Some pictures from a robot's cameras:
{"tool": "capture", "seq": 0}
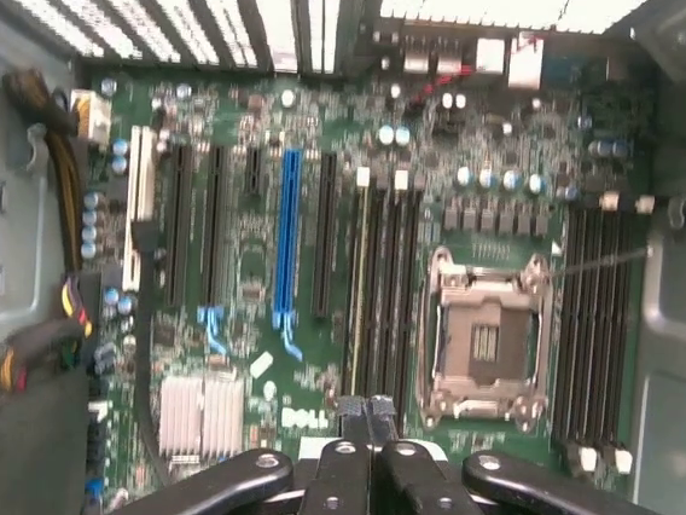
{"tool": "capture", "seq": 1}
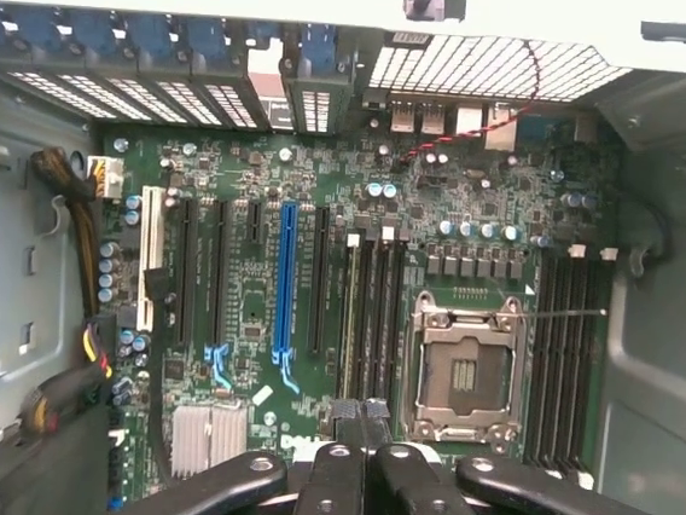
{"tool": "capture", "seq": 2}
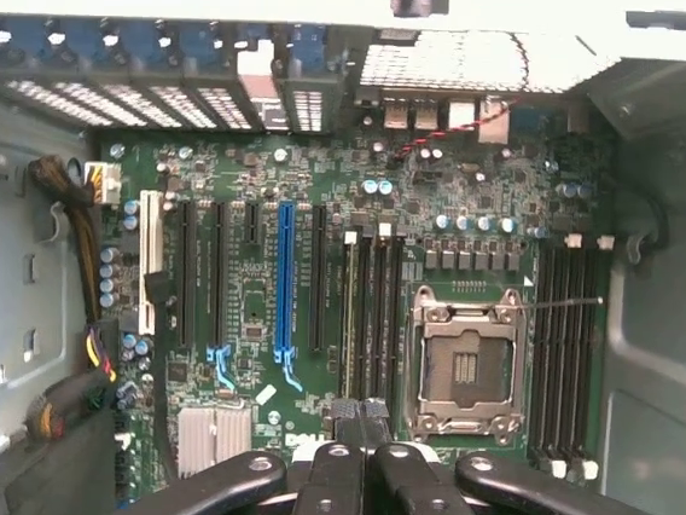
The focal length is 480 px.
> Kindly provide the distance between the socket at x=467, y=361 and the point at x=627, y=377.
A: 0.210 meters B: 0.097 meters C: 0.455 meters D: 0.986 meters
B
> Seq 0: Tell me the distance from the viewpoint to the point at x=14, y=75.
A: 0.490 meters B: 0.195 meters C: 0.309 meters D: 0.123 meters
B
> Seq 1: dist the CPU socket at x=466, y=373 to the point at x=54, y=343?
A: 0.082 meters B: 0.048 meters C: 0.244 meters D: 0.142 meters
C
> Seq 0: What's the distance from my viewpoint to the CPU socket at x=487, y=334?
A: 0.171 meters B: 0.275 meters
B
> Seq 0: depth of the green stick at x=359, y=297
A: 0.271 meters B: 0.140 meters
A
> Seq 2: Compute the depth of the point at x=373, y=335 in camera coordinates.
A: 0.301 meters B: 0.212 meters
A
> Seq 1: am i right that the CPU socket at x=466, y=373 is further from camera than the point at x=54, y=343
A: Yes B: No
A
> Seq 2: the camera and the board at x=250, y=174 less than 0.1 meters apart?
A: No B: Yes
A
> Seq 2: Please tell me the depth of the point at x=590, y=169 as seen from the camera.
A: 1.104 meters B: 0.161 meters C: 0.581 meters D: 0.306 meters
D
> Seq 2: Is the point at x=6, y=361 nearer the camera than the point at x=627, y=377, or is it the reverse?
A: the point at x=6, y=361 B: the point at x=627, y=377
A
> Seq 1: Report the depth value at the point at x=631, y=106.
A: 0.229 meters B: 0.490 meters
A
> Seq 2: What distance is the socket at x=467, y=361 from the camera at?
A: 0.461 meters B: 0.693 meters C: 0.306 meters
C
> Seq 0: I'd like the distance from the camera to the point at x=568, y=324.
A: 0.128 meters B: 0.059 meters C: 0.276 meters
C
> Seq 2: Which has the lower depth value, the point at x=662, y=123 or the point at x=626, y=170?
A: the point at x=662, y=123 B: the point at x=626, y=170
A
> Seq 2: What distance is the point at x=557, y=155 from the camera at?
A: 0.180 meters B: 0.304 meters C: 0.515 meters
B
